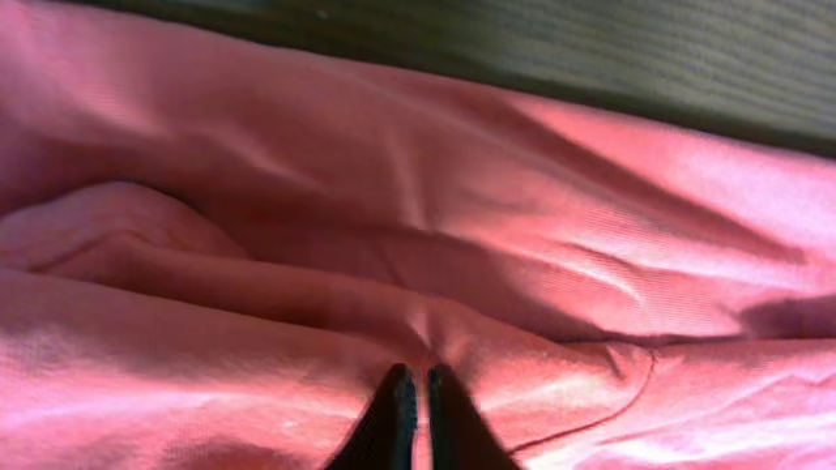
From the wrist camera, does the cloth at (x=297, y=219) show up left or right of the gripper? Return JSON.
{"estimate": "left"}

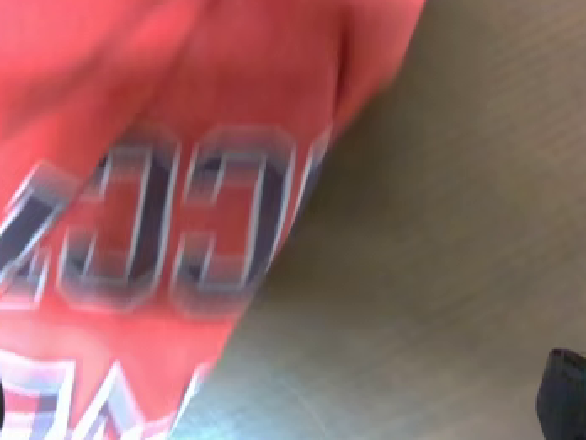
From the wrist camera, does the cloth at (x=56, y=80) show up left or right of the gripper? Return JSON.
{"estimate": "left"}

